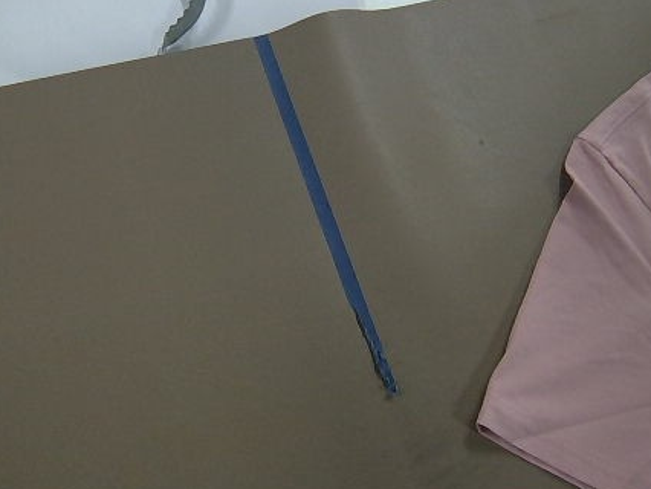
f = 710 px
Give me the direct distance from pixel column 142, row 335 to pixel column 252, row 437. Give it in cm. 8.5 centimetres
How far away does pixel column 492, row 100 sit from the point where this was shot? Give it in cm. 49.7 centimetres
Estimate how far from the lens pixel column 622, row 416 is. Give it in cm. 43.3 centimetres
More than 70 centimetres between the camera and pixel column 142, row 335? no
